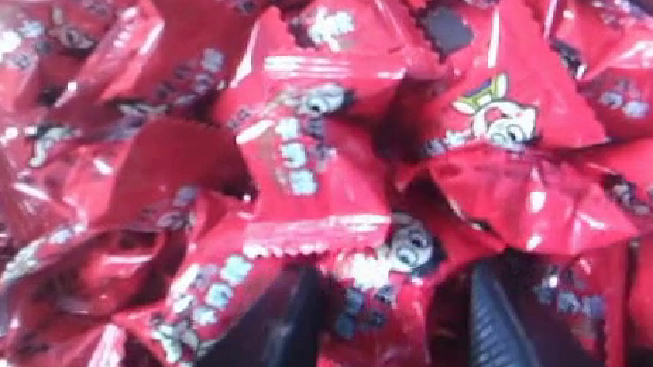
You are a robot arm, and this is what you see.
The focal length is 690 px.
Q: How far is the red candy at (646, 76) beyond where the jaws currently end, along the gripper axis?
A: 16 millimetres.
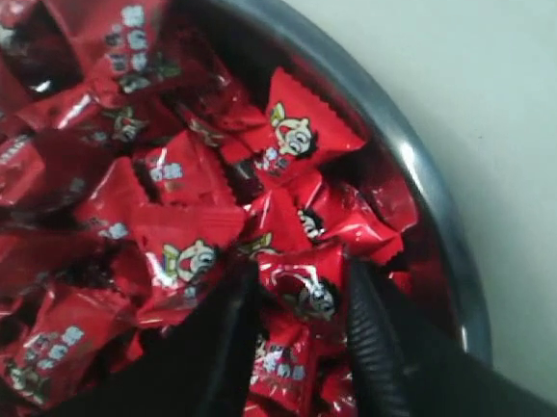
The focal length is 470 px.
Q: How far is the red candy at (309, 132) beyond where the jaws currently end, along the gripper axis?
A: 22 millimetres.
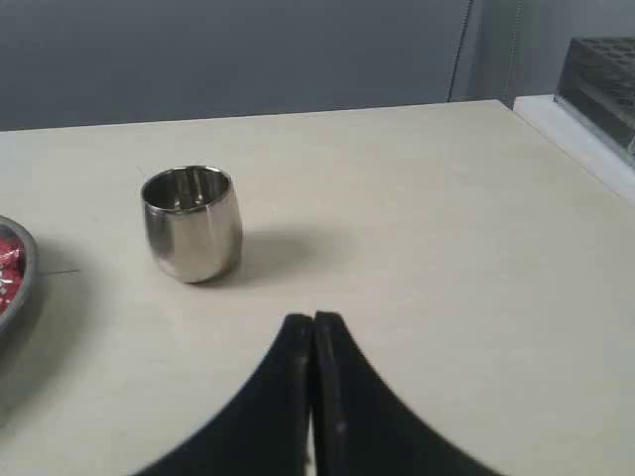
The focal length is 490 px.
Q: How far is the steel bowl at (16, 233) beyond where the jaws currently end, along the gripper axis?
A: 258 millimetres.
